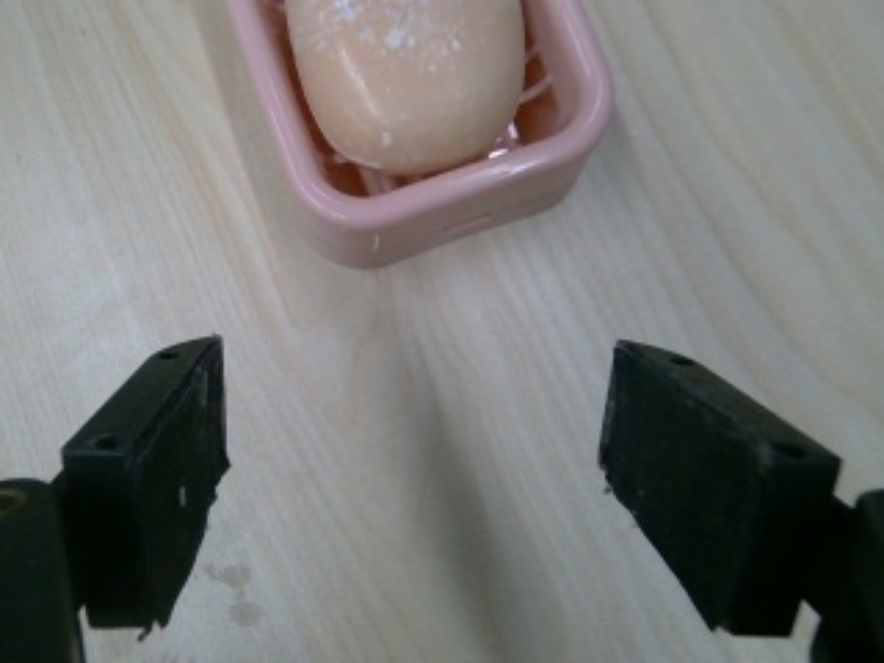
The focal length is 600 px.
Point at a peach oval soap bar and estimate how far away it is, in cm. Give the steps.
Pixel: (407, 62)
Edges: (302, 87), (520, 87)
Apparent size = 520 - 302 = 218 px
Physical size ~ 5.3 cm
Distance from the camera = focal length * physical size / apparent size = 600 * 5.3 / 218 = 14.6 cm
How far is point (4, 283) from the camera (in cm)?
18.2
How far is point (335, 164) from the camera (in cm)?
15.1
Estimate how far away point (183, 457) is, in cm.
7.9
